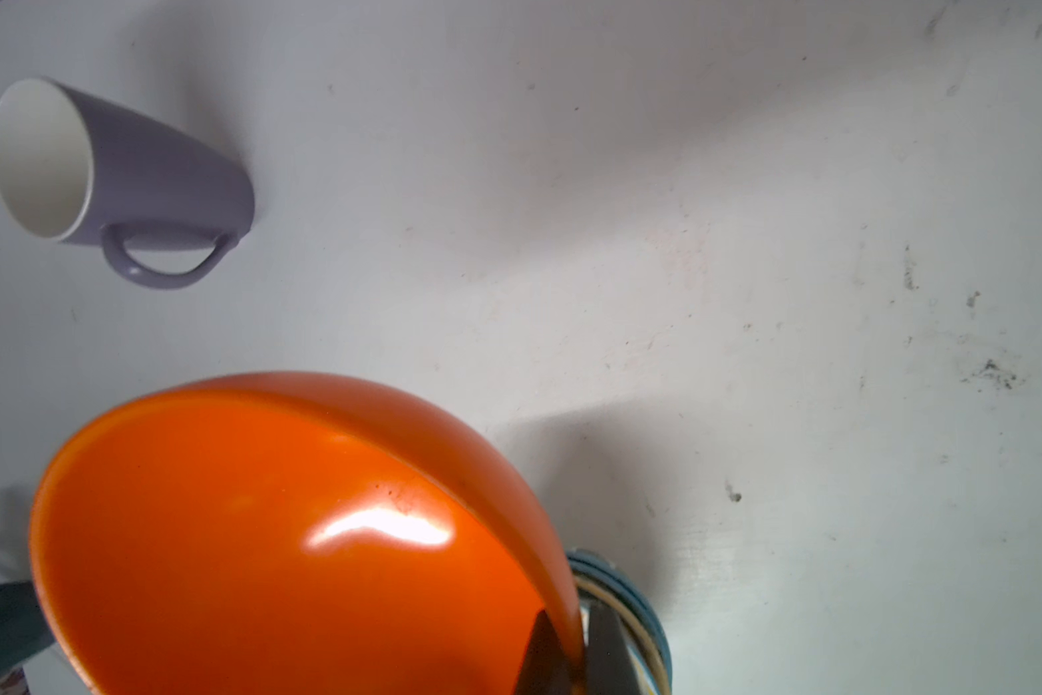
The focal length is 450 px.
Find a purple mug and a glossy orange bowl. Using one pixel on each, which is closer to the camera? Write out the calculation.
Purple mug: pixel (120, 184), depth ≈ 24.7 cm
Glossy orange bowl: pixel (280, 578), depth ≈ 11.9 cm
Depths: 11.9 < 24.7
Closer: glossy orange bowl
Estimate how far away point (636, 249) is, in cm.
27.0
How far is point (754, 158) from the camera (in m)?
0.25
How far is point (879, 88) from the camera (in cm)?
23.0
